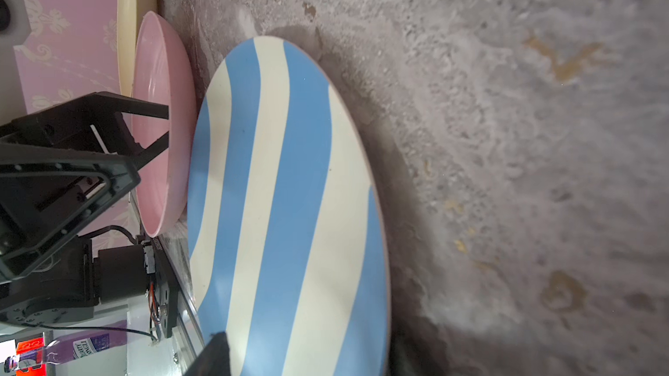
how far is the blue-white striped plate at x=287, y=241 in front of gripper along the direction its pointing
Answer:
Approx. 0.050 m
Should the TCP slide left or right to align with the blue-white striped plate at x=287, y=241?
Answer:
Left
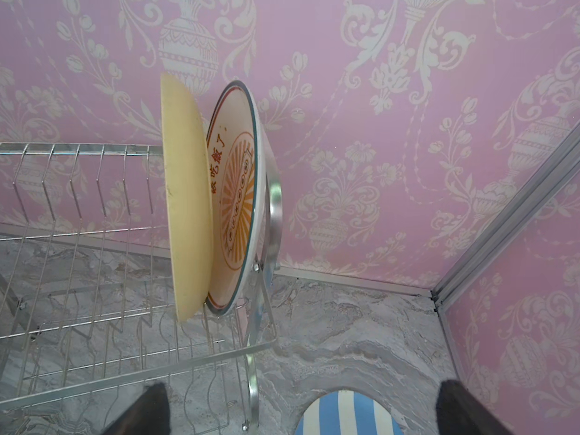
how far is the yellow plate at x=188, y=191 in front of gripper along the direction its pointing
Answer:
Approx. 0.123 m
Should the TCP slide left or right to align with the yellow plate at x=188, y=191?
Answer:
Left
